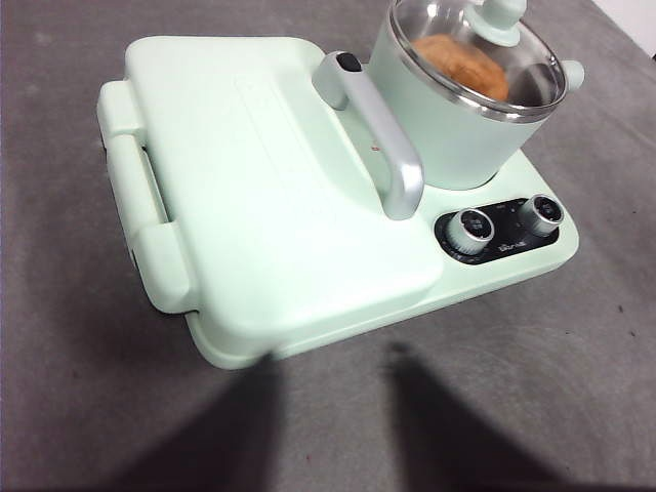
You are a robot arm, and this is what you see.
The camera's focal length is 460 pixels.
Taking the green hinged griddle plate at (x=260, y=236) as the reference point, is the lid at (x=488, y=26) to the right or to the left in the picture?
right

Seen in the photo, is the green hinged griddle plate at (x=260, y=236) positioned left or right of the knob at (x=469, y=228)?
left

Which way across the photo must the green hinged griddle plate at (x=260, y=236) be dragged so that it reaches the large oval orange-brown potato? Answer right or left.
right

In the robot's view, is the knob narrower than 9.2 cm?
yes

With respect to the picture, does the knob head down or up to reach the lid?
up

